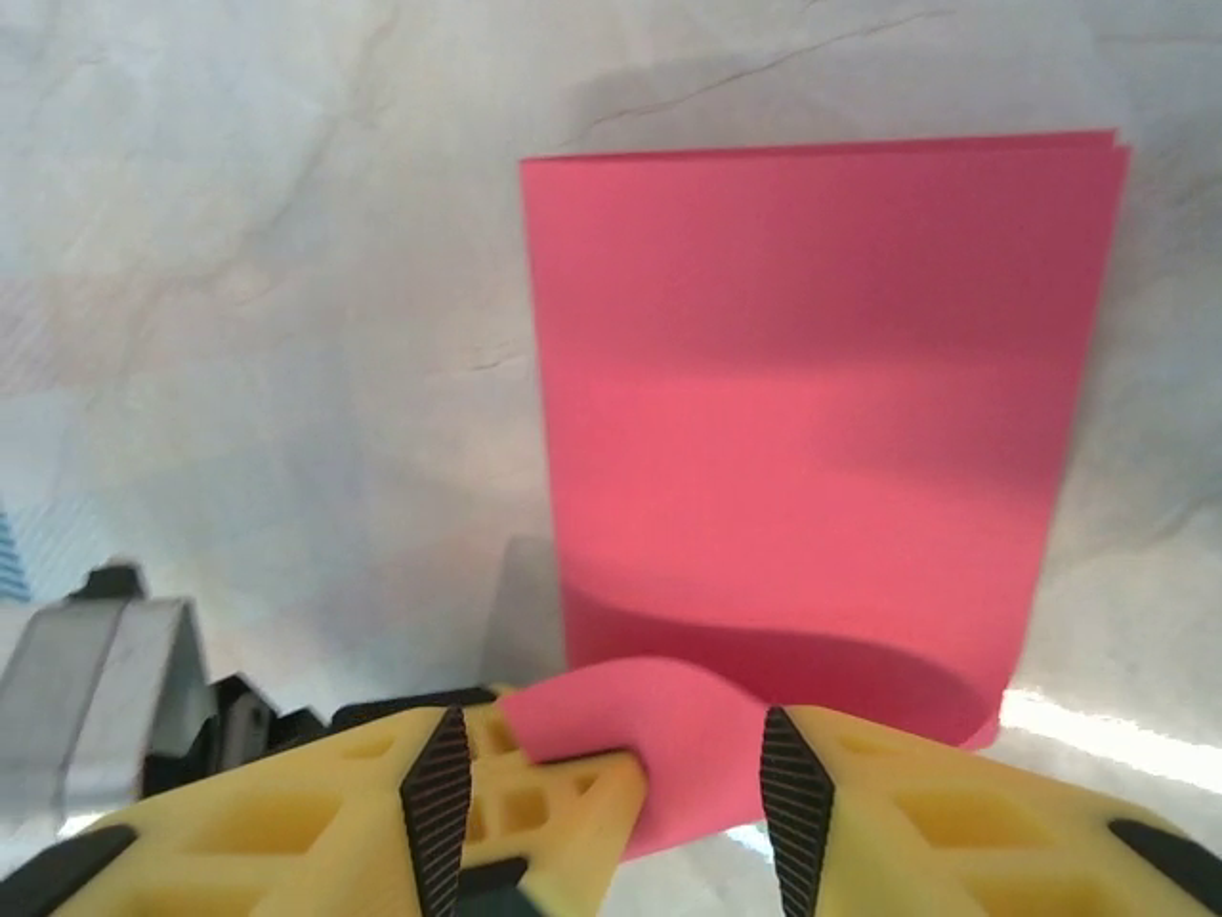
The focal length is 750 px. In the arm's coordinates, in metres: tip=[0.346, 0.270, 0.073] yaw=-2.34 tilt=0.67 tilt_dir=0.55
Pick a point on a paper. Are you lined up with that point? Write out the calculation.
Paper: pixel (812, 352)
Spot straight below the gripper: (813, 571)
Gap right in the picture ≈ -0.001 m
Gap up in the picture ≈ 0.040 m
Picture right, in the arm's axes = (cos(yaw), sin(yaw)) = (cos(-2.34), sin(-2.34)) = (-0.696, -0.718)
Picture up, in the arm's axes = (-sin(yaw), cos(yaw)) = (0.718, -0.696)
Move = gap right × picture right + gap up × picture up = -0.001 × (-0.696, -0.718) + 0.040 × (0.718, -0.696) = (0.029, -0.027) m
New position = tip + move = (0.346, 0.270) + (0.029, -0.027) = (0.375, 0.243) m
Distance to move = √(0.029² + (-0.027)²) = 0.040 m
Lined up (within 0.02 m)? 0.040 ≥ 0.02, so no
